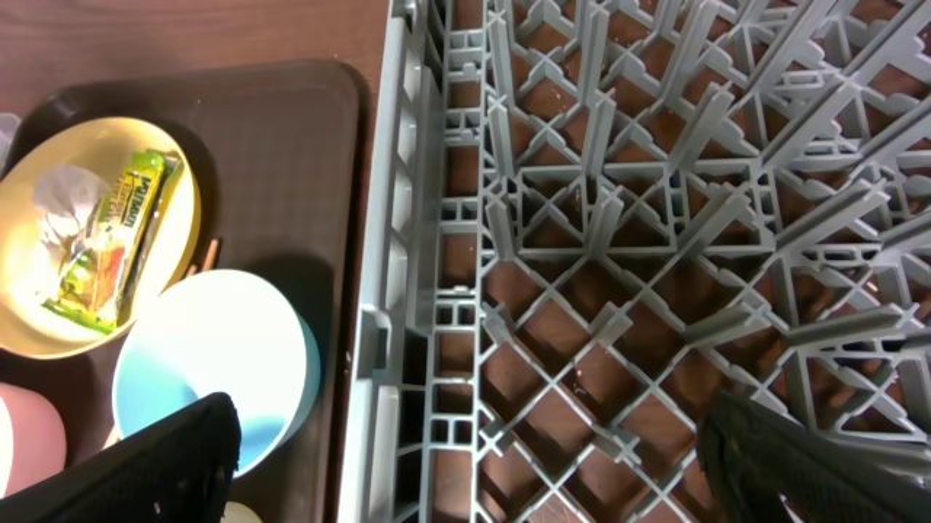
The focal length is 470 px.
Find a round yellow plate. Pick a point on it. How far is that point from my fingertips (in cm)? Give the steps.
Where the fingertips would meet: at (460, 432), depth ≈ 9.5 cm
Round yellow plate: at (95, 146), depth ≈ 36.7 cm
Forward = object depth - fingertip depth = 36.7 - 9.5 = 27.2 cm
Right of the fingertips ≈ -28.7 cm
Down from the fingertips ≈ -12.4 cm
Total distance = √(forward² + right² + down²) = √(27.2² + (-28.7)² + (-12.4)²) = 41.4 cm
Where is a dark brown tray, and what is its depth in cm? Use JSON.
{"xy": [259, 122], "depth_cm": 36.5}
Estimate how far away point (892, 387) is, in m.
0.24
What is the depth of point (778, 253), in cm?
26.3
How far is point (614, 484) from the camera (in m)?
0.26
